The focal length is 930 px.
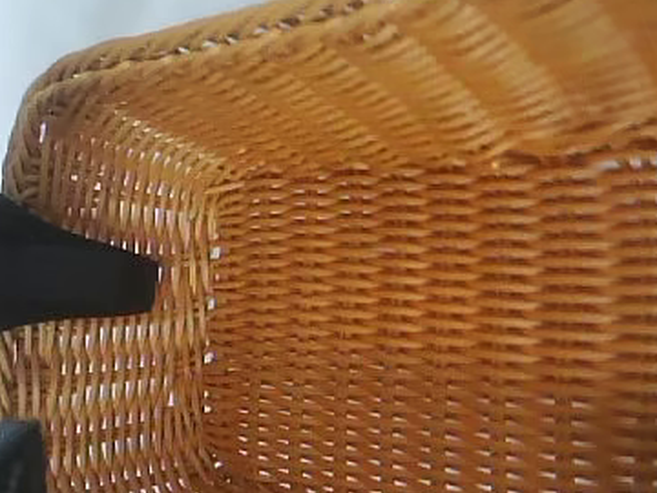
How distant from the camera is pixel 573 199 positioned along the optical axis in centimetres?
30.0

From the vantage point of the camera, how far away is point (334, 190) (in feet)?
1.230

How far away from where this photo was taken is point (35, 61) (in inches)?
23.23

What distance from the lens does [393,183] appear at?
0.354 m

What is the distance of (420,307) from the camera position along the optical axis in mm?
343

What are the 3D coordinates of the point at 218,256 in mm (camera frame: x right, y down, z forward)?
(-49, 4, 417)

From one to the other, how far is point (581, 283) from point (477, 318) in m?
0.042

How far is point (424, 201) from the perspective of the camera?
13.52 inches

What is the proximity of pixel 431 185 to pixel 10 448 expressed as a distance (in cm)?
25.0

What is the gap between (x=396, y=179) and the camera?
35.4cm

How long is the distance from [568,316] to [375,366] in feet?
0.276

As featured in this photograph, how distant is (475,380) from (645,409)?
6.2cm

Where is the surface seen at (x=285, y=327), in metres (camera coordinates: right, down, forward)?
(-0.018, 0.034, 0.390)

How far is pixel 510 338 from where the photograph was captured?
316mm

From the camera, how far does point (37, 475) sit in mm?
116

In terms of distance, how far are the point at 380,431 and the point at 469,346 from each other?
51 mm

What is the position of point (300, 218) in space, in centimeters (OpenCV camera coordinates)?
(-1.2, -1.2, 38.7)

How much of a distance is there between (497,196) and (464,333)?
0.164 feet
